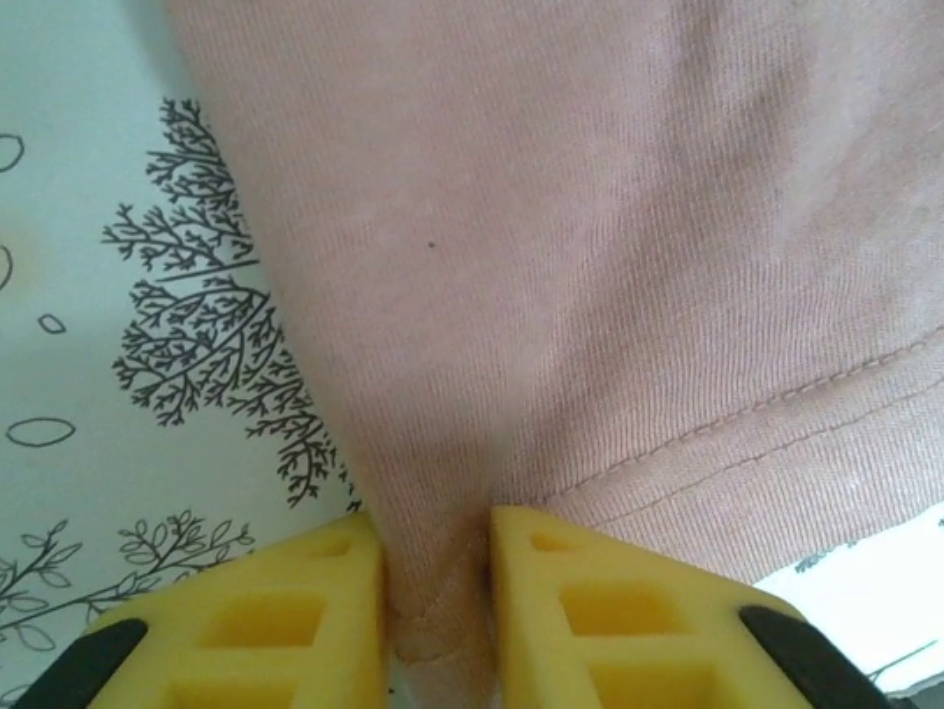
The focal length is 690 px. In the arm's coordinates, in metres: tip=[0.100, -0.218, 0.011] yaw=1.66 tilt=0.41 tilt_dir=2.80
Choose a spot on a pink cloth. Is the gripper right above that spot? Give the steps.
Pink cloth: pixel (603, 146)
Going straight down, the gripper lands at: (441, 538)
Gap right in the image ≈ 0.023 m
Gap up in the image ≈ 0.053 m
Image right, in the arm's axes = (cos(yaw), sin(yaw)) = (cos(1.66), sin(1.66)) = (-0.089, 0.996)
Image up, in the arm's axes = (-sin(yaw), cos(yaw)) = (-0.996, -0.089)
Move = gap right · image right + gap up · image up = 0.023 · (-0.089, 0.996) + 0.053 · (-0.996, -0.089) = (-0.055, 0.018) m
Goal = tip + move = (0.100, -0.218) + (-0.055, 0.018) = (0.045, -0.200) m
Distance to move = √((-0.055)² + 0.018²) = 0.058 m
Lined up (within 0.02 m)? 0.058 ≥ 0.02, so no
